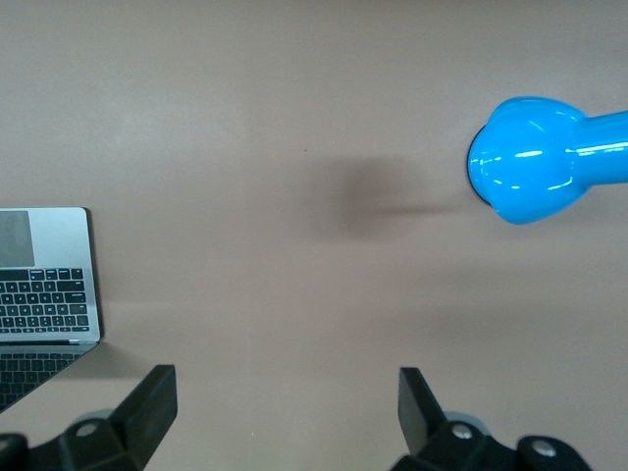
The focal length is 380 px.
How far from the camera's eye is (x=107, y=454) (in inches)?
3.71

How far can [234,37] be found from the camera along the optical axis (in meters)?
0.534

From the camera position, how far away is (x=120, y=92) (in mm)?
543

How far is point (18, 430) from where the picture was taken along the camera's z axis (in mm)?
618

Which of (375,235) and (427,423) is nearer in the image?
(427,423)

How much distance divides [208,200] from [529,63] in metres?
0.509

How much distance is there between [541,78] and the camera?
0.547 meters

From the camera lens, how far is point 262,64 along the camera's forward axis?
1.770 ft

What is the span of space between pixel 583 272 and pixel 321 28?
21.42 inches

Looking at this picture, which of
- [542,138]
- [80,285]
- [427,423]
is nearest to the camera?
[427,423]

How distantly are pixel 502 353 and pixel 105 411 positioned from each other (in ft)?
2.143

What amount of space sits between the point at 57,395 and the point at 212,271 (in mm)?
333

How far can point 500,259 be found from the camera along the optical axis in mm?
587

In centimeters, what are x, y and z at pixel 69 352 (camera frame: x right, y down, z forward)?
(-36.5, 17.1, 55.5)

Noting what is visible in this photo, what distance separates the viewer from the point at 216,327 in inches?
23.46

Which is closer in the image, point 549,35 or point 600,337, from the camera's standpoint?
point 549,35

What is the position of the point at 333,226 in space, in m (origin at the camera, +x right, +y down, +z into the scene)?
(0.025, -0.016, 0.575)

